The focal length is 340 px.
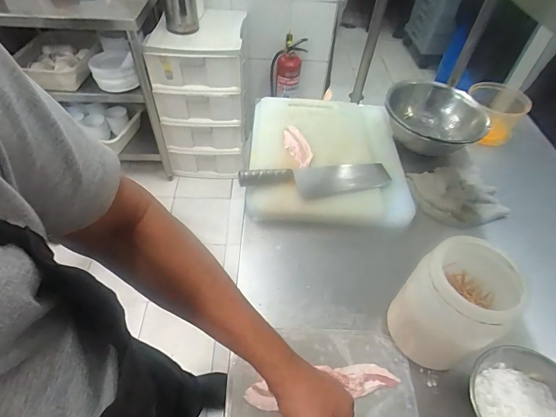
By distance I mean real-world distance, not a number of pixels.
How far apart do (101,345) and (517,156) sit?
0.878 meters

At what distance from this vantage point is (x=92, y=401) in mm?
236

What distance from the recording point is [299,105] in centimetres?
89.4

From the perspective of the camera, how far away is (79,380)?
0.233 metres

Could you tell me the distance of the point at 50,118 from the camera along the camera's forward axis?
247 mm

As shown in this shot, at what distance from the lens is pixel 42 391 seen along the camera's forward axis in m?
0.206

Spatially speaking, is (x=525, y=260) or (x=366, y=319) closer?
(x=366, y=319)

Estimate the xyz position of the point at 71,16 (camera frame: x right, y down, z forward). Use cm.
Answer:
(-84.0, -77.9, 139.3)

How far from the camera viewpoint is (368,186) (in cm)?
71.7

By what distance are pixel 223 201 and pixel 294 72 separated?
75.6 centimetres

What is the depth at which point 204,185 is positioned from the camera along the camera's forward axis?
1896 millimetres

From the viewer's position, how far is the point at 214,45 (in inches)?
55.33

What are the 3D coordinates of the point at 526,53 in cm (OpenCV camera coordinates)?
(107.8, -67.2, 148.7)

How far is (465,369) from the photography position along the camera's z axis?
1.628 ft

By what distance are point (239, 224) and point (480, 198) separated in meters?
1.222

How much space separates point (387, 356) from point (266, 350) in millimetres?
241

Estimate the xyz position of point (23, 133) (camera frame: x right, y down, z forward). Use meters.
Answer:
(-0.169, -0.050, 0.227)

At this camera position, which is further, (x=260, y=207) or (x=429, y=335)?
(x=260, y=207)

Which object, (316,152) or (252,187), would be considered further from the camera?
(316,152)

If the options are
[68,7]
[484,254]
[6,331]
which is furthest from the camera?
[68,7]

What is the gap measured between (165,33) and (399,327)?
1.500 meters

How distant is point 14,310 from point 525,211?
2.948 ft

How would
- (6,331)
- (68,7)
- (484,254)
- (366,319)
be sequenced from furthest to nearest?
(68,7) → (366,319) → (484,254) → (6,331)
